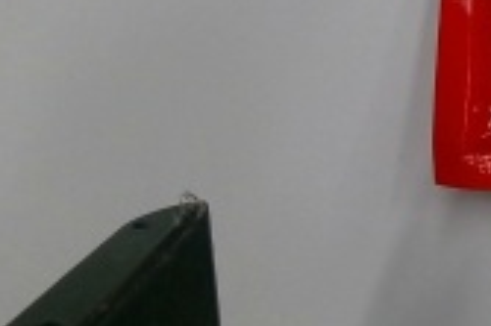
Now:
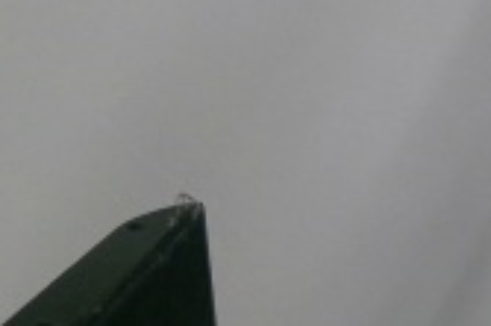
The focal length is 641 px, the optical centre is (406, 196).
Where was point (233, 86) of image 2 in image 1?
[85, 131]
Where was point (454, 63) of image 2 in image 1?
[342, 78]
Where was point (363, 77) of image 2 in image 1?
[236, 107]
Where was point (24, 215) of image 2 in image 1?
out of view
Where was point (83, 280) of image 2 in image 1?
on the gripper
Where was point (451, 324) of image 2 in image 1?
out of view
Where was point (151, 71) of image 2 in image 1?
out of view
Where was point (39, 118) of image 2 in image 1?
out of view
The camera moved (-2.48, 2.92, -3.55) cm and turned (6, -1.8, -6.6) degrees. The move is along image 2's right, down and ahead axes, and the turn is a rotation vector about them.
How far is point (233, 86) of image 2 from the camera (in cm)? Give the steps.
Same point in image 1: (85, 131)
Lens distortion: small
With the camera's turn undone = (85, 131) rotated by (-6, 1.8, 6.6) degrees = (118, 164)
Shift in x = 118 - 233 = -115 px
Pixels from centre = 118 - 406 = -288 px
Depth = (focal length * move right - pixels from centre * move ahead) / shift = (641 * (-2.48) - (-288) * (-3.55)) / (-115) = (-1589.68 - 1022.4) / (-115) = -2612.08 / (-115) = 22.7 cm
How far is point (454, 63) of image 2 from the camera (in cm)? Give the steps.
Same point in image 1: (342, 78)
Lens distortion: small
With the camera's turn undone = (342, 78) rotated by (-6, 1.8, 6.6) degrees = (373, 141)
Shift in x = 373 - 454 = -81 px
Pixels from centre = 373 - 406 = -33 px
Depth = (focal length * move right - pixels from centre * move ahead) / shift = (641 * (-2.48) - (-33) * (-3.55)) / (-81) = (-1589.68 - 117.15) / (-81) = -1706.83 / (-81) = 21.1 cm
